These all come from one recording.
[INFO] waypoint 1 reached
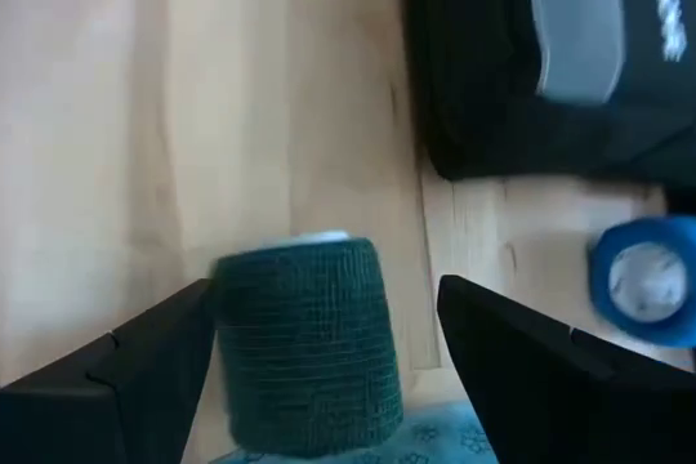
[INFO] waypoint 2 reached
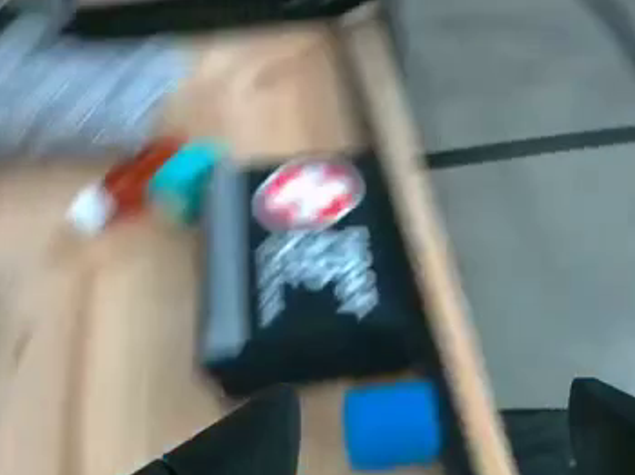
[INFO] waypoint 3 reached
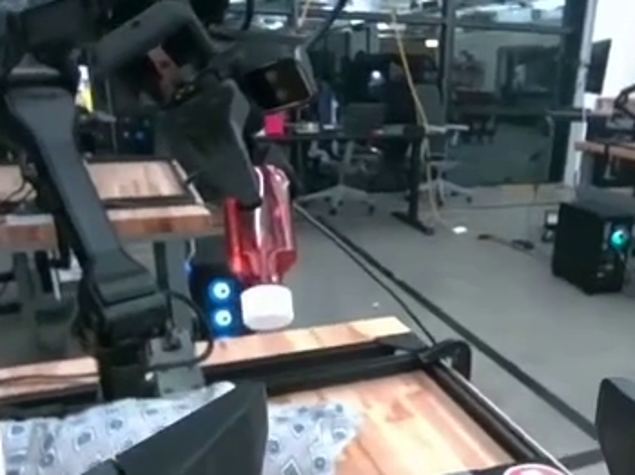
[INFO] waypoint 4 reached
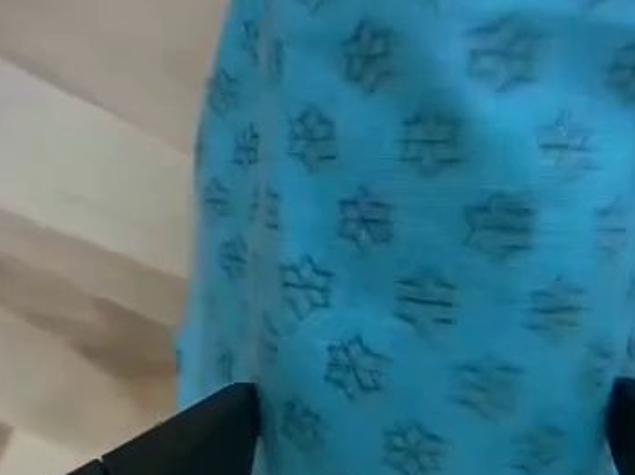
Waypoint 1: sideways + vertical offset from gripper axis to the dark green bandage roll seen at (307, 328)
left: 9 mm, down: 3 mm

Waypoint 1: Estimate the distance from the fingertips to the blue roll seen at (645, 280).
128 mm

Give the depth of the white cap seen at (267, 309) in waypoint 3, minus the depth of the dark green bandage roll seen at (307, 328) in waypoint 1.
246 mm

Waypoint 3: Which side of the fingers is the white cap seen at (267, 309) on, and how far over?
left: 85 mm

